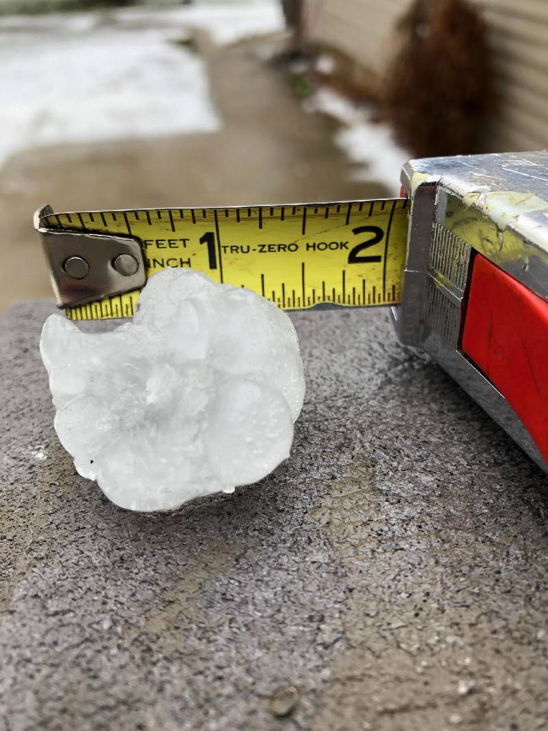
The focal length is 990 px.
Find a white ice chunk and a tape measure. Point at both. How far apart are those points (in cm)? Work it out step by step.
White ice chunk: pixel (178, 392), depth: about 12.9 cm
Tape measure: pixel (258, 251), depth: about 15.4 cm
Difference in the image plane: about 2.3 cm
Depth difference = 15.4 - 12.9 = 2.5 cm
Total distance = sqrt(difference in the image plane^2 + depth difference^2) = sqrt(2.3^2 + 2.5^2) = 3.4 cm
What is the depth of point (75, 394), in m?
0.133
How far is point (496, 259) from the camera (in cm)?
13.0
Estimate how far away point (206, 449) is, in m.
0.127
